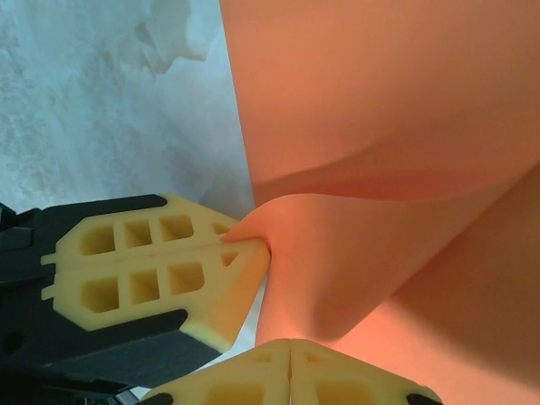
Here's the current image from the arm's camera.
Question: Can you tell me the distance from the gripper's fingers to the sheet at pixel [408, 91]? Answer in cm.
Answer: roughly 7.1 centimetres

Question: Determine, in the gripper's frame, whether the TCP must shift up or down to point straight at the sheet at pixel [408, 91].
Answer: up

